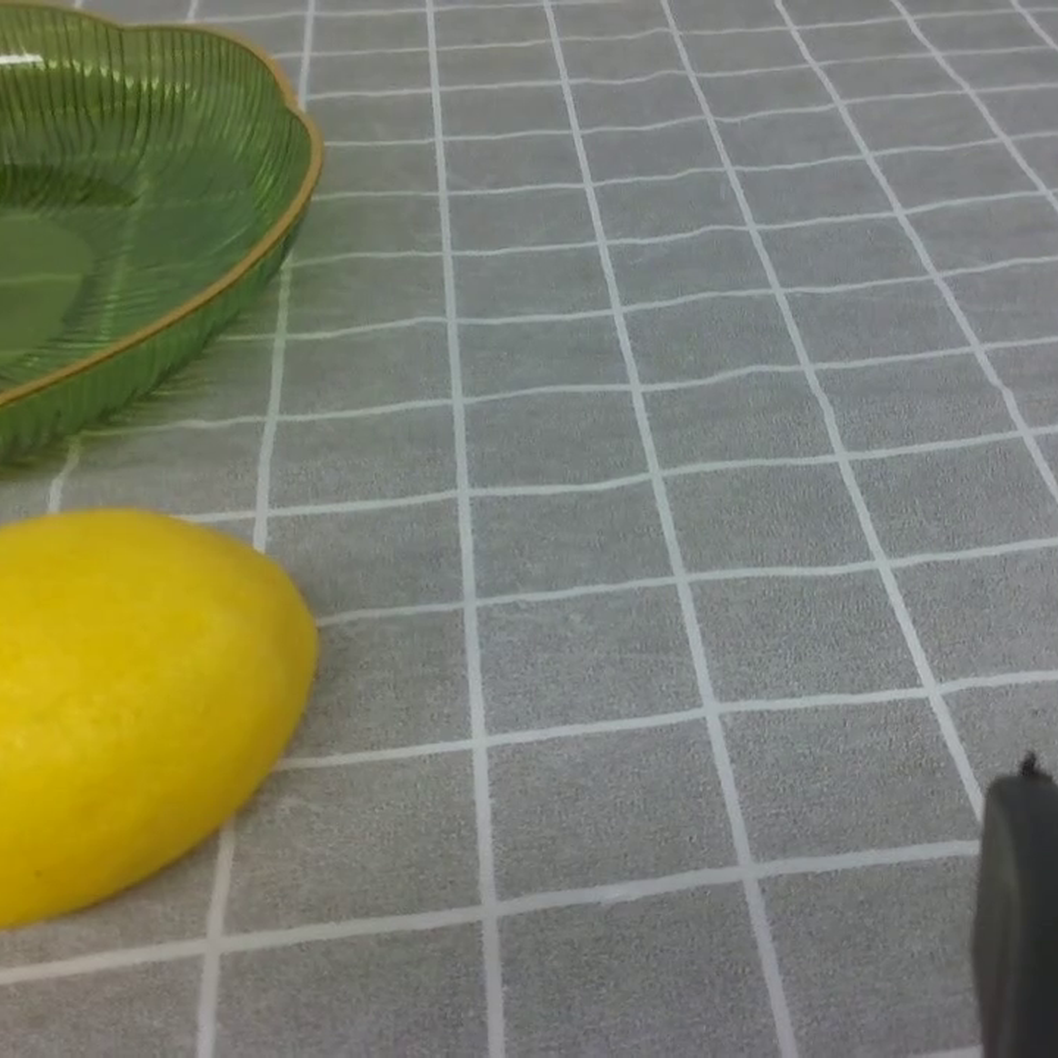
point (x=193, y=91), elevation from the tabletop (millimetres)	26
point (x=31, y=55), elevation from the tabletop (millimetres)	30
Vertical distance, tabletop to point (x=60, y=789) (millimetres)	40
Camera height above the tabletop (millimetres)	211
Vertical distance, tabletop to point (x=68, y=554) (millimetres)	52
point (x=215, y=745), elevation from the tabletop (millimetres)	30
